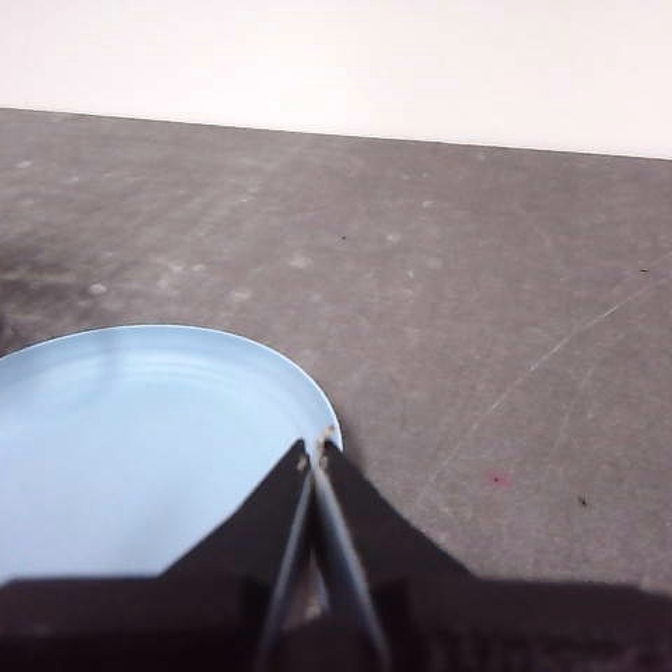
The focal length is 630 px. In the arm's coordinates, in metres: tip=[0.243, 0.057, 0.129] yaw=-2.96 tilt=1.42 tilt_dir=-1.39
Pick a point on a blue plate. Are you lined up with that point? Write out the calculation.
Blue plate: pixel (93, 451)
Where the gripper would land, going straight down: below the picture
Error right in the picture ≈ -0.101 m
Error up in the picture ≈ 0.132 m
Picture right, in the arm's axes = (cos(yaw), sin(yaw)) = (cos(-2.96), sin(-2.96)) = (-0.984, -0.181)
Picture up, in the arm's axes = (-sin(yaw), cos(yaw)) = (0.181, -0.984)
Move = error right * picture right + error up * picture up = -0.101 * (-0.984, -0.181) + 0.132 * (0.181, -0.984) = (0.123, -0.112) m
Target = tip + move = (0.243, 0.057) + (0.123, -0.112) = (0.366, -0.055) m
Distance to move = sqrt(0.123^2 + (-0.112)^2) = 0.166 m
Lined up (within 0.02 m)? 0.166 >= 0.02, so no
